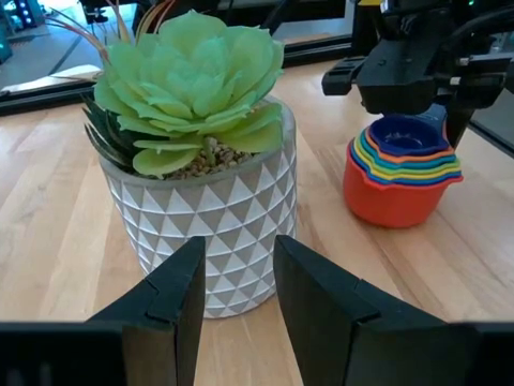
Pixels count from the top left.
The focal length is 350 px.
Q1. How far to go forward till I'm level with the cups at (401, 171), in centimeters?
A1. 16.1 cm

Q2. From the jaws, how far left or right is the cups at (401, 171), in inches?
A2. right by 5.4 in

